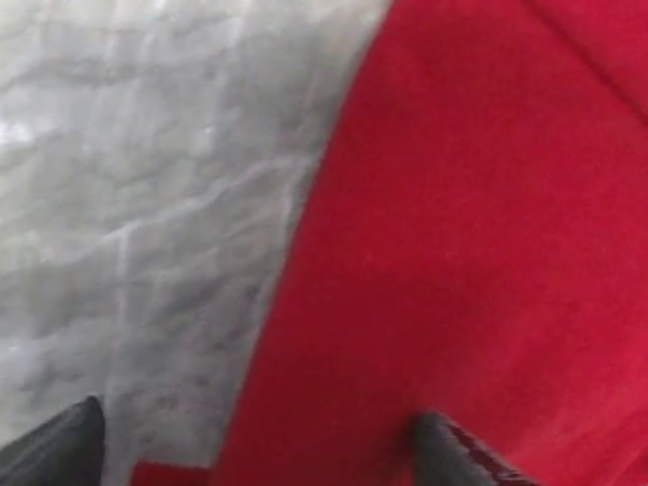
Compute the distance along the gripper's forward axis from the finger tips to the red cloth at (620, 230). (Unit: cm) 4.8
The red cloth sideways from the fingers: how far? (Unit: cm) 7.9 right
